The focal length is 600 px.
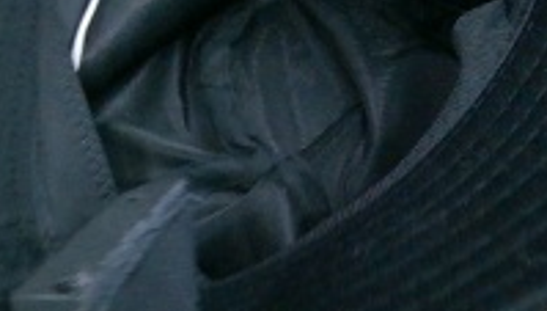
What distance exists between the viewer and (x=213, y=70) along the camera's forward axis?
259 mm

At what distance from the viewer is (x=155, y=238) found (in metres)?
0.08

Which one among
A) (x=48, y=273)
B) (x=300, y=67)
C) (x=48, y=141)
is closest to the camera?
(x=48, y=273)

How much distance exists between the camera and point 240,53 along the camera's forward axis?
261 millimetres

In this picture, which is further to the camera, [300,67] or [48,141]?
[300,67]

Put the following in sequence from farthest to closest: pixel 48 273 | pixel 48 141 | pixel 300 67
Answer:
pixel 300 67
pixel 48 141
pixel 48 273

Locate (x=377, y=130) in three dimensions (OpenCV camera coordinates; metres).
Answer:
(0.041, -0.009, 0.228)

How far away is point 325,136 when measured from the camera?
0.777 feet

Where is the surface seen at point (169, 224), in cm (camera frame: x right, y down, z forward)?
(-1.5, 1.0, 8.8)

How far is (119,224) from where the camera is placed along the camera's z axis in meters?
0.09

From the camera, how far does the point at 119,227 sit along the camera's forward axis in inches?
3.29

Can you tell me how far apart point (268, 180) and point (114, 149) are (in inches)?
2.49

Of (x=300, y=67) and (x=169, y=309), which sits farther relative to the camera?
(x=300, y=67)

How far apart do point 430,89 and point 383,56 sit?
0.03m

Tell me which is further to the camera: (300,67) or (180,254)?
(300,67)

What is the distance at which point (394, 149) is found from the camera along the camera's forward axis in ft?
0.73

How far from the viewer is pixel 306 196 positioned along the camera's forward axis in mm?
224

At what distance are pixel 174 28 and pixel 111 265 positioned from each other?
0.636 ft

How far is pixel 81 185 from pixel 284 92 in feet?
0.28

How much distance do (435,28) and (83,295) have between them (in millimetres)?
209

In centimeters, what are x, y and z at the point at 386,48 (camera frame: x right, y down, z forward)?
(4.7, -4.5, 24.6)

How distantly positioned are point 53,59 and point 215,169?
0.07 m

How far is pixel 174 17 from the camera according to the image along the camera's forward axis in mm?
253
